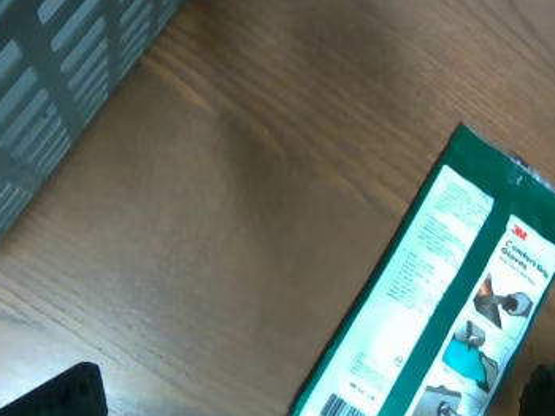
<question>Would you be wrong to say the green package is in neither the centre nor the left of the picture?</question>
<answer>No.</answer>
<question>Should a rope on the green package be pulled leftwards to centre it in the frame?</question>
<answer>Yes.</answer>
